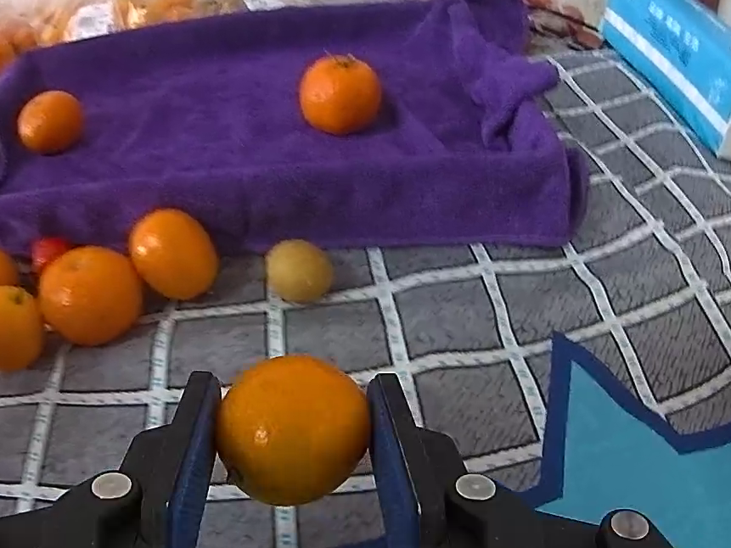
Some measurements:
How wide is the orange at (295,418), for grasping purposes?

3.1cm.

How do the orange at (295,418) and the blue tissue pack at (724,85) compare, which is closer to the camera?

The orange.

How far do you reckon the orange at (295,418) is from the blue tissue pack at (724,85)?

29.3cm.

